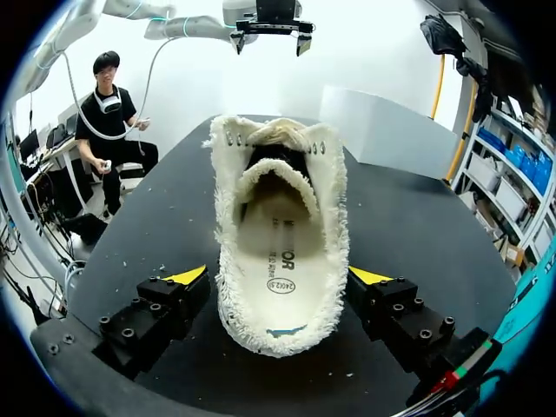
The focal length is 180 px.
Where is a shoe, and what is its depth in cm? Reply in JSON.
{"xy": [281, 171], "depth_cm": 11.7}
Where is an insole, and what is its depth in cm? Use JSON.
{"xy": [282, 258], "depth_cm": 11.3}
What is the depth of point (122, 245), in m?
0.134
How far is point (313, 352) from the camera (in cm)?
9.0
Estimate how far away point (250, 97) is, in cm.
131.0
